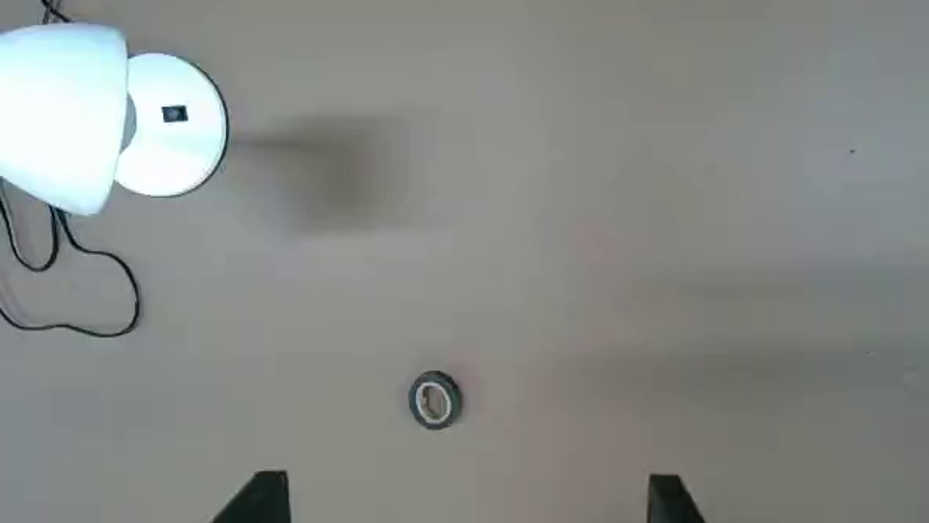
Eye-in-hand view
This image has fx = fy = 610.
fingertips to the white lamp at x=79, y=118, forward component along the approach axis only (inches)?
~7.1 inches
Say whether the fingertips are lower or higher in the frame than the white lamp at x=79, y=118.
lower
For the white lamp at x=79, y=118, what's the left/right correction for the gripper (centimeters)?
left 22.3 centimeters
